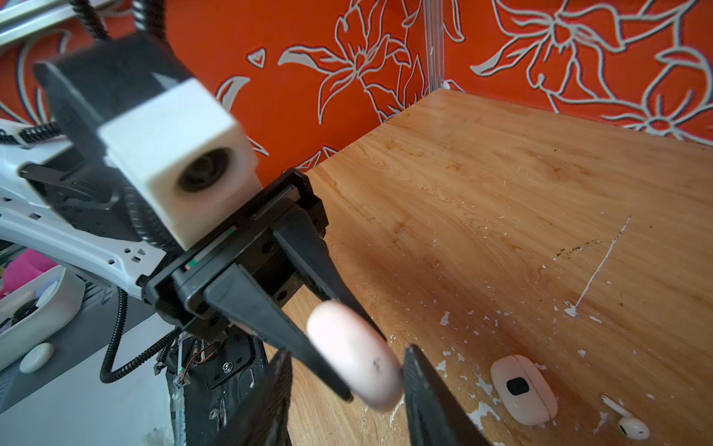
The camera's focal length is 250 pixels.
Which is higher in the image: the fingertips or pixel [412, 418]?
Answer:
the fingertips
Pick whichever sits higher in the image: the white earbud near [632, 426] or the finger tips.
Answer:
the finger tips
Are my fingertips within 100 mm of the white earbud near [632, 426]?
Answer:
no
